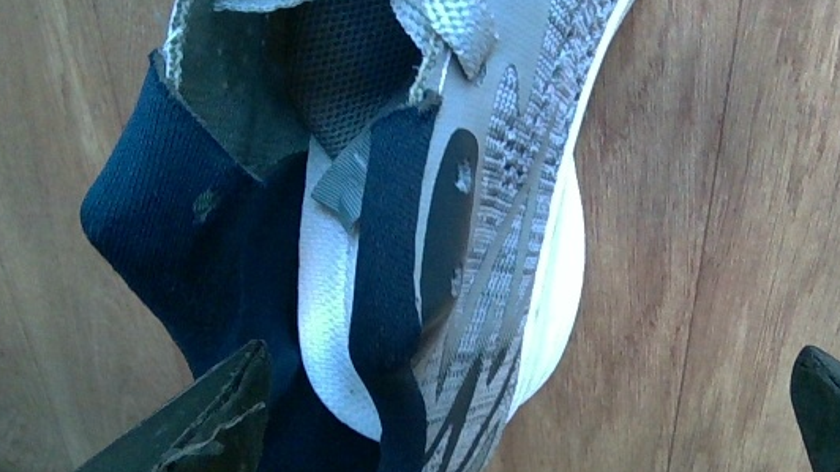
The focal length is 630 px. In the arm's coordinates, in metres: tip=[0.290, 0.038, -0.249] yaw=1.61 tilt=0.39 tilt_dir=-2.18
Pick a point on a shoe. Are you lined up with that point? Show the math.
Shoe: pixel (401, 8)
Going straight down, the gripper lands at: (604, 215)
Gap right in the picture ≈ -0.016 m
Gap up in the picture ≈ 0.053 m
Picture right, in the arm's axes = (cos(yaw), sin(yaw)) = (cos(1.61), sin(1.61)) = (-0.039, 0.999)
Picture up, in the arm's axes = (-sin(yaw), cos(yaw)) = (-0.999, -0.039)
Move = gap right * picture right + gap up * picture up = -0.016 * (-0.039, 0.999) + 0.053 * (-0.999, -0.039) = (-0.052, -0.018) m
Target = tip + move = (0.290, 0.038) + (-0.052, -0.018) = (0.238, 0.020) m
Length of the move = sqrt((-0.052)^2 + (-0.018)^2) = 0.055 m
Lined up (within 0.02 m)? 0.055 >= 0.02, so no
